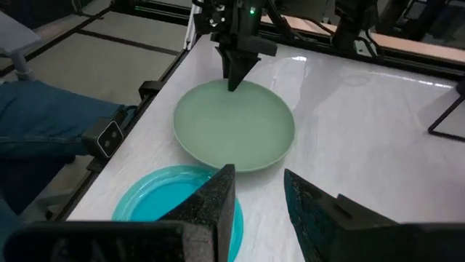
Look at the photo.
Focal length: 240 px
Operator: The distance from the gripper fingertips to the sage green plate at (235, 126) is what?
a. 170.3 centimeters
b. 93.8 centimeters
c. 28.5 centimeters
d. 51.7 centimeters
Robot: c
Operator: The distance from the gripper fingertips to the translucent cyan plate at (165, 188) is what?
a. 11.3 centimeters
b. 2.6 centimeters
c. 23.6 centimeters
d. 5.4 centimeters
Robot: c
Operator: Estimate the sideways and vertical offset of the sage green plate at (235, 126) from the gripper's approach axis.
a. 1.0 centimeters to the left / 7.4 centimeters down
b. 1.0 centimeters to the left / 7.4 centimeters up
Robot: a
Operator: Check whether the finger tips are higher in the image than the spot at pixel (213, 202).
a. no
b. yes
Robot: b
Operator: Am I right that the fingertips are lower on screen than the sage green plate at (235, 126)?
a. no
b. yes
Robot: b
